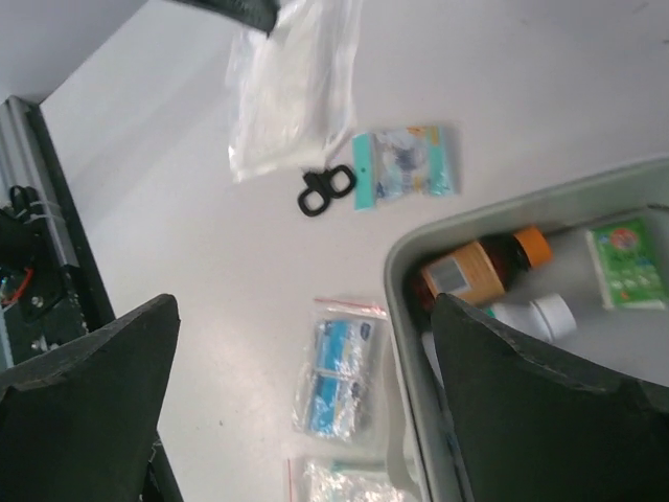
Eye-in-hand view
The teal-edged packet at 402,156 — how long is it? (in m) 0.090
depth from camera for the brown bottle at 474,274
(in m) 0.323
